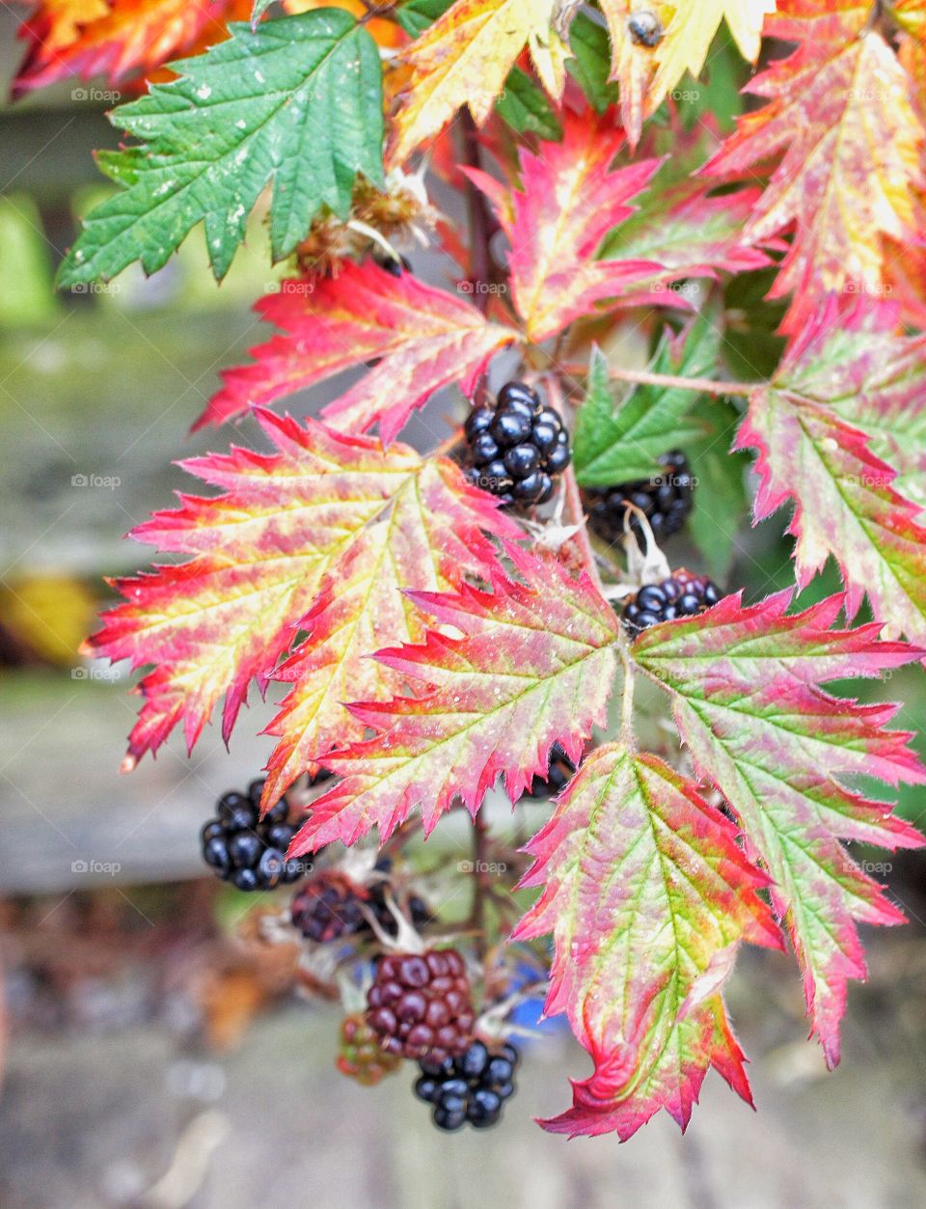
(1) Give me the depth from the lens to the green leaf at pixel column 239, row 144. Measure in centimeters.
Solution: Maybe 21.2 centimeters.
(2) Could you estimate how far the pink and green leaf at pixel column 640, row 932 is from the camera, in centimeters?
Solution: About 19.0 centimeters.
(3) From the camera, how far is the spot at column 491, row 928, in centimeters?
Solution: I'd say 25.0 centimeters.
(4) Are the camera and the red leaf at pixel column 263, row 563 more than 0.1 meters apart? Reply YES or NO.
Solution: YES
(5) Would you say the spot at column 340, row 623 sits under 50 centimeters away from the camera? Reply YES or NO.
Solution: YES
